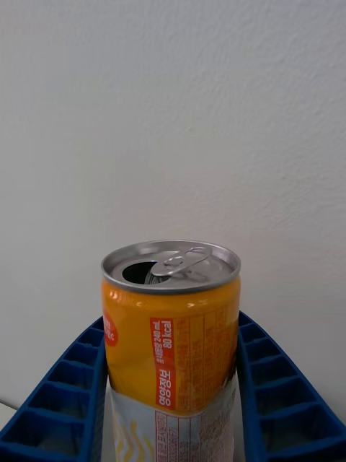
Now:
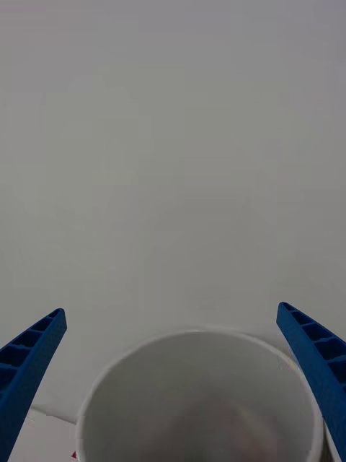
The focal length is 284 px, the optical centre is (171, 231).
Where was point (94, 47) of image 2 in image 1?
out of view
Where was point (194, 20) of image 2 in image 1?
out of view
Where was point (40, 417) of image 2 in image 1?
out of view
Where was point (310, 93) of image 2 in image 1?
out of view
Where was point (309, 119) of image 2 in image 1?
out of view
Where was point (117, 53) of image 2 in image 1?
out of view
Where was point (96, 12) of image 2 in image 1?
out of view
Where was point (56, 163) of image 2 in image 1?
out of view
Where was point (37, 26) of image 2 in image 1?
out of view
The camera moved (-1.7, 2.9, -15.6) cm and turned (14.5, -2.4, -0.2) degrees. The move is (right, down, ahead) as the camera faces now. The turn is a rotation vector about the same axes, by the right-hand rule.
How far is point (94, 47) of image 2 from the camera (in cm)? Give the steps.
Same point in image 1: out of view, so can't triangulate
Depth by eye: about 32.0 cm
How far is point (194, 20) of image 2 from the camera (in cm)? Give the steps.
Same point in image 1: out of view, so can't triangulate
Depth by eye: about 27.7 cm
